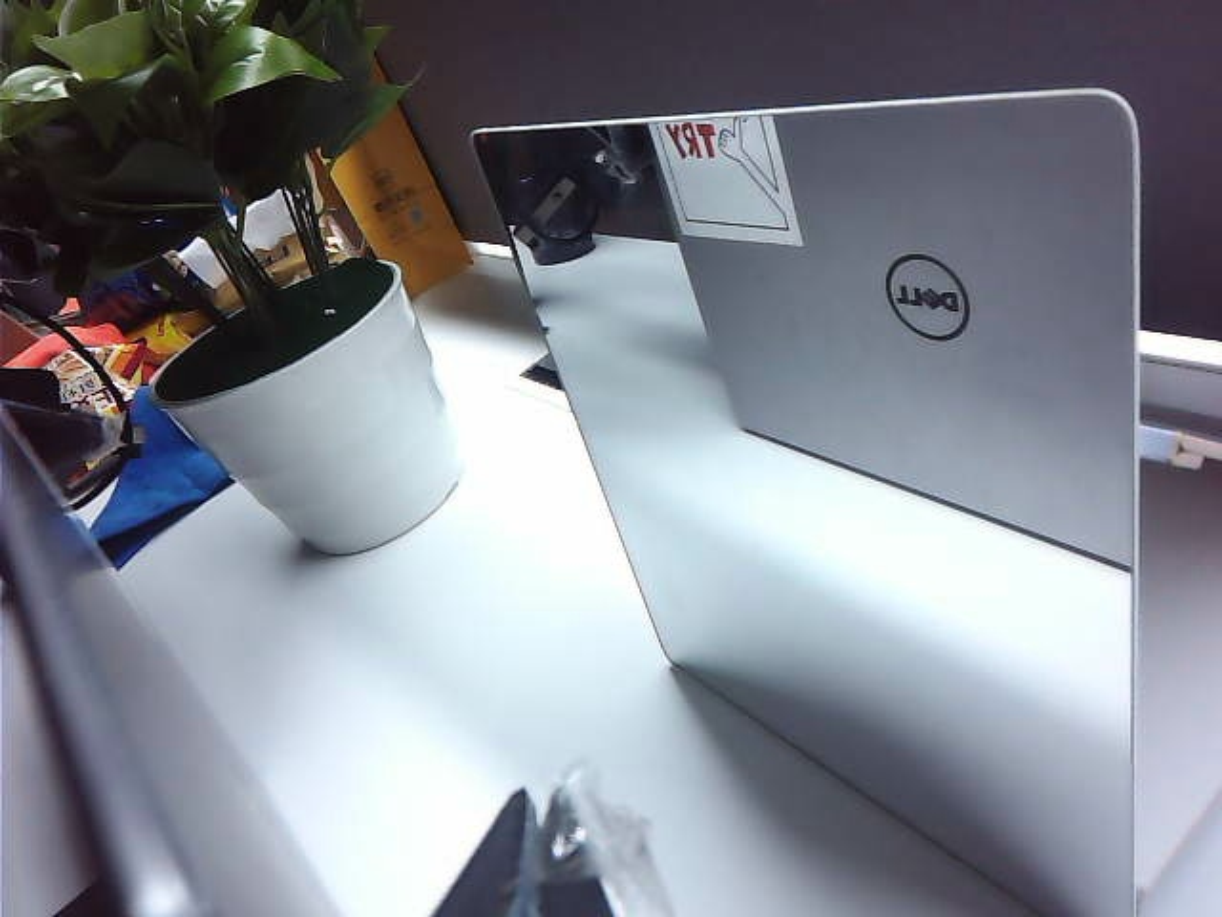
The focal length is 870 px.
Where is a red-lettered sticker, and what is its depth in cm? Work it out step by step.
Position in the image: (730, 174)
Edges: (709, 116), (740, 241)
Size in the image = √((740 − 709)² + (241 − 116)²) = 129 px
True size ≈ 2.7 cm
Depth = focal length × true size ÷ size in the image = 870 × 2.7 ÷ 129 = 18.2 cm
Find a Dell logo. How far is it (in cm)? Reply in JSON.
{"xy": [927, 298], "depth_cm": 16.2}
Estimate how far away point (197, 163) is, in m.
0.369
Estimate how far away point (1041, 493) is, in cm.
16.7
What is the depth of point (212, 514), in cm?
66.0
